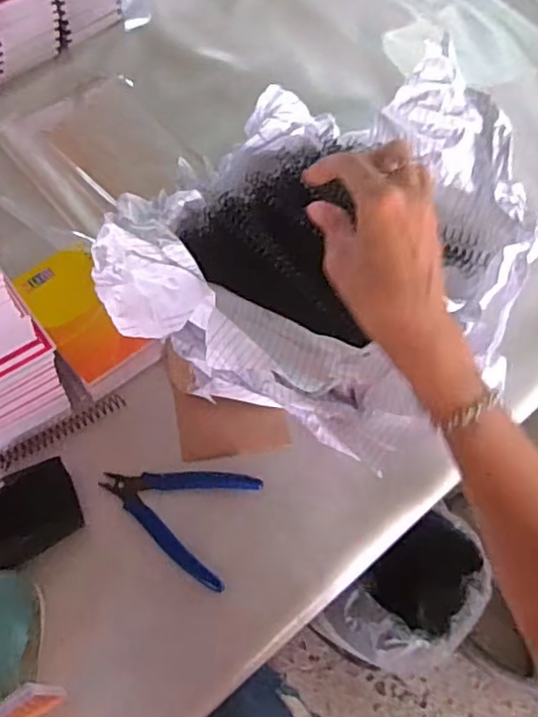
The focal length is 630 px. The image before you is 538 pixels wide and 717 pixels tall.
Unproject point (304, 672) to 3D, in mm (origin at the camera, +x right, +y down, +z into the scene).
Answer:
(53, 560, 1131)

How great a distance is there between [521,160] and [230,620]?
56.1cm

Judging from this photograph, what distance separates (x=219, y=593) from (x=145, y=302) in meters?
0.223

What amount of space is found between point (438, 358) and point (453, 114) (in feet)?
0.774

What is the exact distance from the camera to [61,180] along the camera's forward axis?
63.9cm

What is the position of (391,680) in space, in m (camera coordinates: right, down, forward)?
(0.204, 0.568, 1.143)

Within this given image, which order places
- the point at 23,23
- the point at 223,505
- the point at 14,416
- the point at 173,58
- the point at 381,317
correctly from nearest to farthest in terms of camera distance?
the point at 381,317, the point at 14,416, the point at 223,505, the point at 23,23, the point at 173,58

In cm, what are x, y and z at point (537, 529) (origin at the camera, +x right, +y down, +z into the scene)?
(14.6, 9.6, 37.8)

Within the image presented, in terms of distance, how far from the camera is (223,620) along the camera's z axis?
442 mm

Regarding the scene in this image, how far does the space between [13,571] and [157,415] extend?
0.539 ft

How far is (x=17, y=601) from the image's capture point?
1.383ft

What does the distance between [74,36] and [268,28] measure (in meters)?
0.236

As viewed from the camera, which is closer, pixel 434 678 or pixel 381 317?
pixel 381 317

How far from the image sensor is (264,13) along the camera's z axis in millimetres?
797

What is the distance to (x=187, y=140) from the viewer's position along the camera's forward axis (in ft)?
2.251

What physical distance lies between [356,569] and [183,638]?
5.65 inches

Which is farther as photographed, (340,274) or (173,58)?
(173,58)

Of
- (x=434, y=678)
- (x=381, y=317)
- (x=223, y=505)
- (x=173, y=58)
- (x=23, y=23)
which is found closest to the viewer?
(x=381, y=317)

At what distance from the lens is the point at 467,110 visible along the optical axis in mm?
516

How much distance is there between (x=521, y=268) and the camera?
1.598 feet

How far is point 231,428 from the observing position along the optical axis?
52.2 cm

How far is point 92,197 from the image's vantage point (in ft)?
2.079

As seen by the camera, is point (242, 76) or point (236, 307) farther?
point (242, 76)
